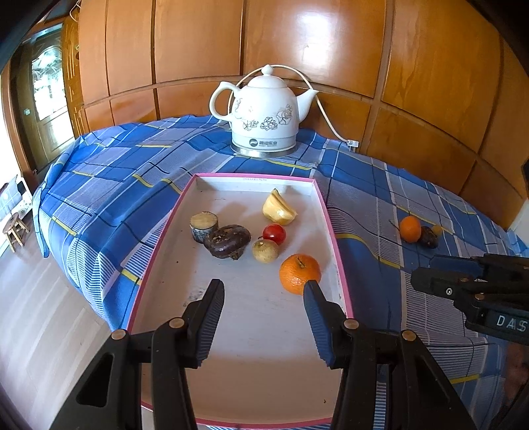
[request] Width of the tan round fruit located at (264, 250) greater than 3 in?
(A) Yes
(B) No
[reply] (B)
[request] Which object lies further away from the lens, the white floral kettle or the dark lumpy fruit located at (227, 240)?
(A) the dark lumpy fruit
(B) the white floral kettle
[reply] (B)
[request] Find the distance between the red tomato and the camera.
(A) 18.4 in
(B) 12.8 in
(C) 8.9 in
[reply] (C)
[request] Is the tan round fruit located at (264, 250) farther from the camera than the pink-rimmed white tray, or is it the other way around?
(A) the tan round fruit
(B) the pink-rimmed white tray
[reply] (B)
